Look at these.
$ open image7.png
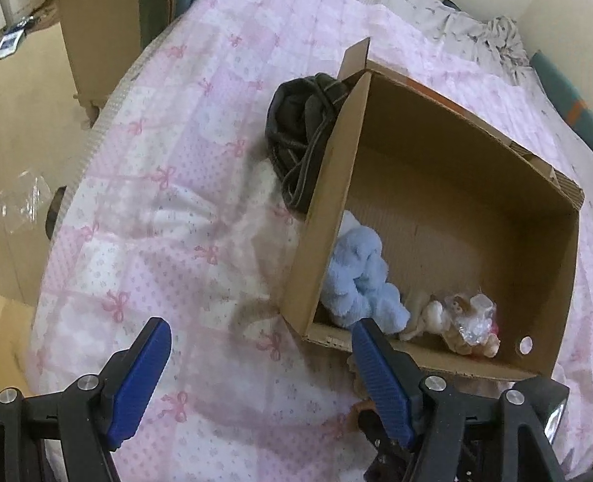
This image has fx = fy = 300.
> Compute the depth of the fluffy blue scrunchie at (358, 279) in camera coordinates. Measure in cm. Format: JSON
{"value_cm": 23.5}
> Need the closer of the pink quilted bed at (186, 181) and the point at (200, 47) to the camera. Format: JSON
{"value": "pink quilted bed at (186, 181)"}
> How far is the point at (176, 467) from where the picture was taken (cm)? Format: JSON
{"value_cm": 14.9}
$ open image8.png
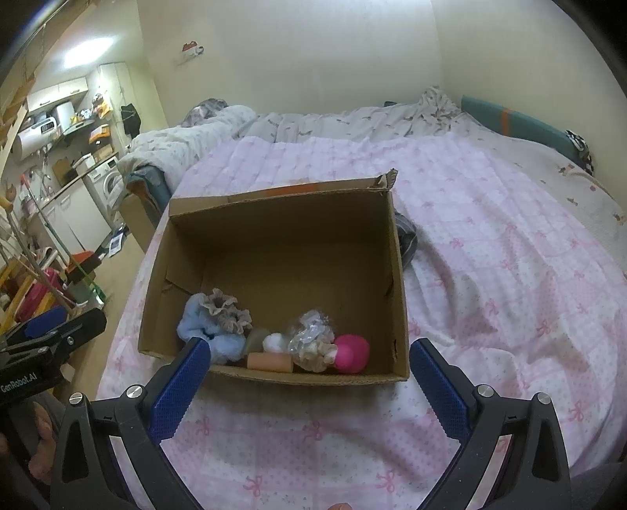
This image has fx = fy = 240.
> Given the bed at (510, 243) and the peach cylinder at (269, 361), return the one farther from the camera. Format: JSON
{"value": "bed"}
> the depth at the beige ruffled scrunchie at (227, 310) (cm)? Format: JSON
{"value_cm": 29.3}
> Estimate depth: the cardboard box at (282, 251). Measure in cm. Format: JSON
{"value_cm": 33.9}
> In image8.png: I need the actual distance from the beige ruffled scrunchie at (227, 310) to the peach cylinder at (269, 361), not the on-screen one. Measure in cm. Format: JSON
{"value_cm": 9.0}
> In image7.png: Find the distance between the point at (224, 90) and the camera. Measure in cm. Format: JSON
{"value_cm": 32.6}
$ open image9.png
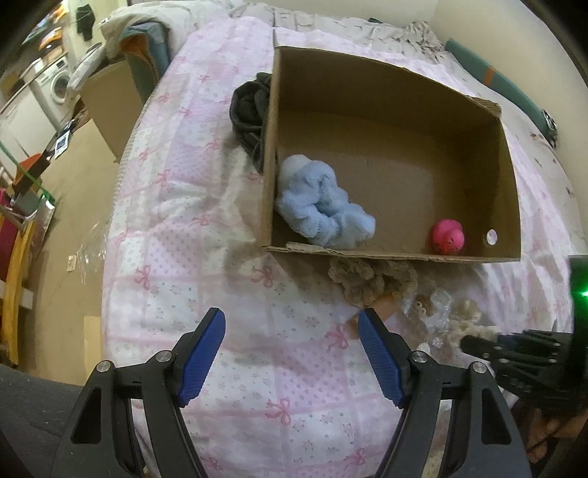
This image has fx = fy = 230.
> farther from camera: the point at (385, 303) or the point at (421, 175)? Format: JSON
{"value": "point at (421, 175)"}
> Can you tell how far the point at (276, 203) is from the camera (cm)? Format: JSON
{"value_cm": 19.7}
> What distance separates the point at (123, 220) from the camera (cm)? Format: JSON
{"value_cm": 24.0}
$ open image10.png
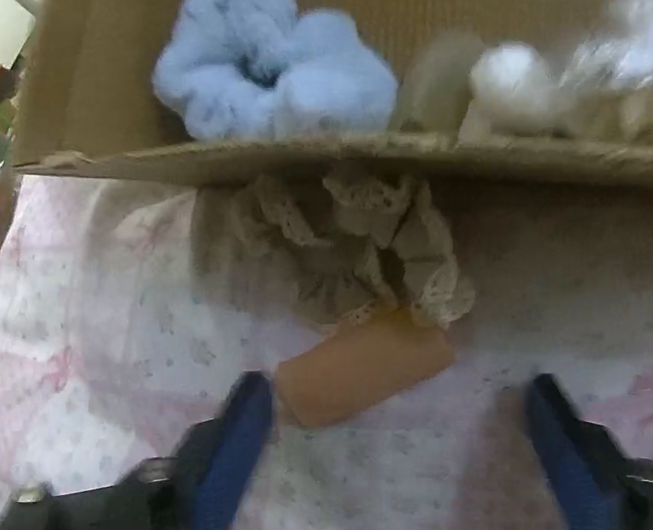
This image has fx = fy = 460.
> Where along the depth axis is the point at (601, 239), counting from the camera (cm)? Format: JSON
{"value_cm": 11.2}
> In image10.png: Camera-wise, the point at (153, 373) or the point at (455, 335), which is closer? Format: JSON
{"value": "point at (455, 335)"}
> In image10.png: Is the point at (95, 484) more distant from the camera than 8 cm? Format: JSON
{"value": true}
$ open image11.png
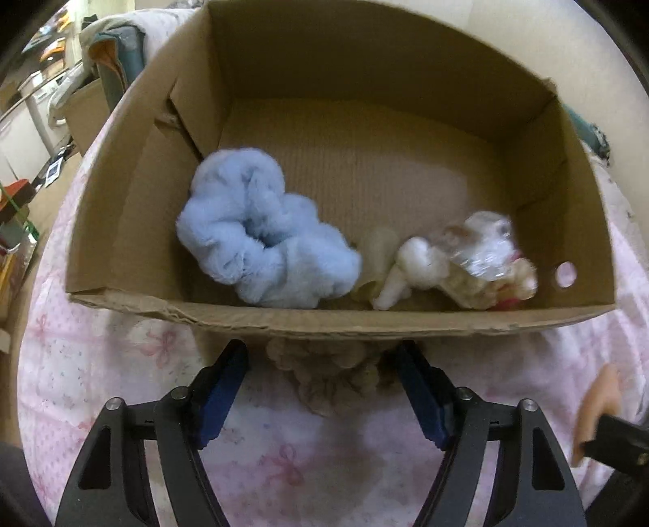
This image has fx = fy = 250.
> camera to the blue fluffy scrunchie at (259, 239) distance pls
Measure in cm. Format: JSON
{"value_cm": 12.2}
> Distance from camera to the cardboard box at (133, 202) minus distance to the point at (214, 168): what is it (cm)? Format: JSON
{"value_cm": -2.7}
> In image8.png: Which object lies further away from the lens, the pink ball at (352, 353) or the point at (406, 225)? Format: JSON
{"value": "point at (406, 225)"}
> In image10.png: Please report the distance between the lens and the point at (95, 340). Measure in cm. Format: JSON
{"value_cm": 18.3}
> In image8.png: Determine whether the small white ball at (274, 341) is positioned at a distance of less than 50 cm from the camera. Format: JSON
{"value": true}
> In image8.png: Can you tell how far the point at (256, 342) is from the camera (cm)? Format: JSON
{"value_cm": 27.2}
